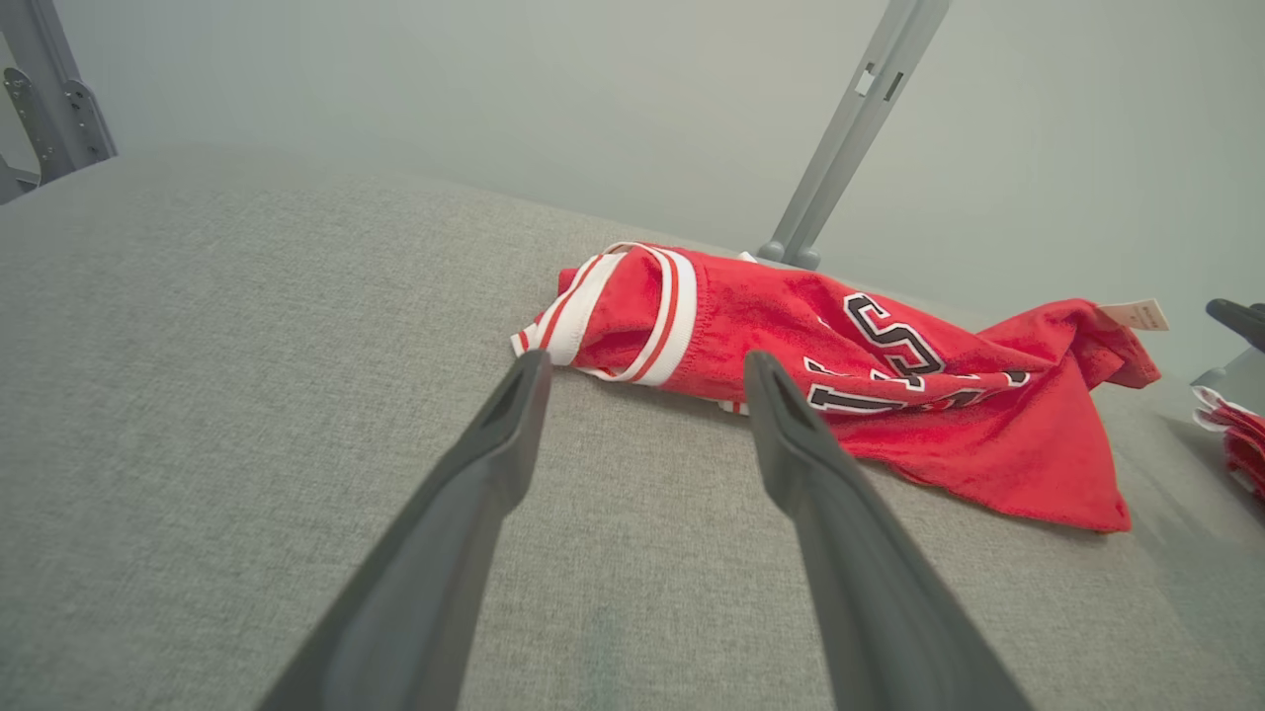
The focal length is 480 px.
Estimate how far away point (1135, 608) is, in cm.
22.5
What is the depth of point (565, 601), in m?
0.17
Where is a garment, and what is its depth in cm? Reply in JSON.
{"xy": [888, 394], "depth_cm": 23.3}
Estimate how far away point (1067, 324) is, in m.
0.25
